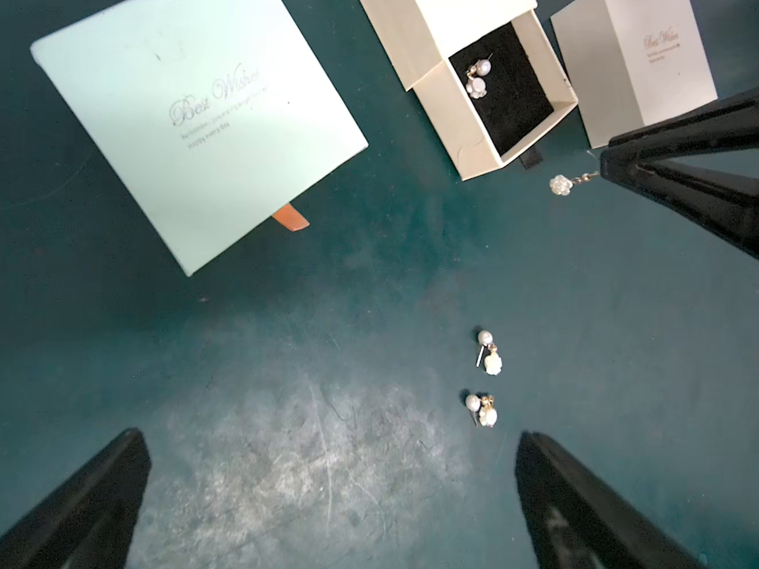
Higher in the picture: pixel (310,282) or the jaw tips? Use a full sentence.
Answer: Pixel (310,282) is higher in the picture.
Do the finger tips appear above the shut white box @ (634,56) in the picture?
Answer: No.
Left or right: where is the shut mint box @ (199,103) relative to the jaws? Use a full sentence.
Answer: Compared with the jaws, the shut mint box @ (199,103) is off to the left.
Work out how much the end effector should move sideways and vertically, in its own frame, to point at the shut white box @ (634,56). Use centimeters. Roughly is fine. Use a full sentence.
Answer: Move the gripper 19 centimeters to the right and 8 centimeters up.
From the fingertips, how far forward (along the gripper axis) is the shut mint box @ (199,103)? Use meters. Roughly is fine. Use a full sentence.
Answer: Looking down the gripper's axis, the fingertips are behind the shut mint box @ (199,103) by 0.08 meters.
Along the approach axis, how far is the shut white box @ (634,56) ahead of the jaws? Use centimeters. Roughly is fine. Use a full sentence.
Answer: The axial distance from the jaws to the shut white box @ (634,56) is 20 centimeters.
